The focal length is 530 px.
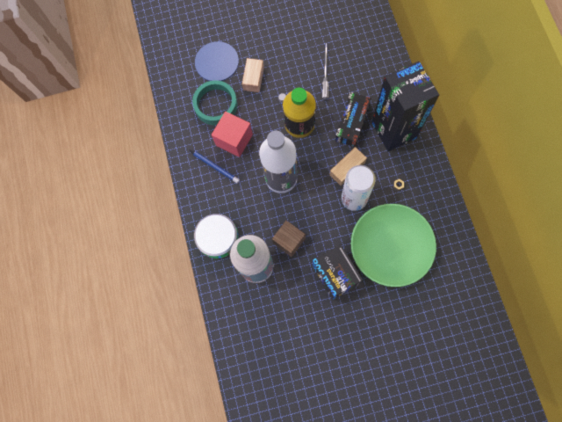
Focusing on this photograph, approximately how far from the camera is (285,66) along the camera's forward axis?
45.75 inches

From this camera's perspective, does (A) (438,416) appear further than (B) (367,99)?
No

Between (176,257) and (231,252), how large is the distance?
115.9cm

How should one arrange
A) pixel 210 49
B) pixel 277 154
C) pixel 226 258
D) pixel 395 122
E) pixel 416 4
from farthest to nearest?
pixel 416 4 → pixel 210 49 → pixel 226 258 → pixel 395 122 → pixel 277 154

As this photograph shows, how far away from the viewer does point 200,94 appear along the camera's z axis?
1140 millimetres

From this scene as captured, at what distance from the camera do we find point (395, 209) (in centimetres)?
104.3

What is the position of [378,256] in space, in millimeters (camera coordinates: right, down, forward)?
(192, 89, 1042)

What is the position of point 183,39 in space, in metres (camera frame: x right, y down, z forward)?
(-0.219, -0.388, 1.191)

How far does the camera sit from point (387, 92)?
3.119 feet

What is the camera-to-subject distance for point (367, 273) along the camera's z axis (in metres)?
1.008

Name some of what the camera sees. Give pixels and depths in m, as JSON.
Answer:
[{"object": "block", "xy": [346, 164], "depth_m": 1.067}, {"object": "bowl", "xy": [393, 245], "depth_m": 1.046}, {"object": "box", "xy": [404, 105], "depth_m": 0.913}]

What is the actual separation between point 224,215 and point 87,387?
123.2 centimetres

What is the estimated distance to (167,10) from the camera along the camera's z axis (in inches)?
47.71

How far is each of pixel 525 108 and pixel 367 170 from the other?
0.305 meters

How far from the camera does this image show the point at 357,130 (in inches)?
42.63

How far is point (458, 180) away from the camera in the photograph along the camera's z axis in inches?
53.61

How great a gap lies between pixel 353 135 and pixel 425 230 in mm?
240

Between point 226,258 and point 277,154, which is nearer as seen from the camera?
point 277,154
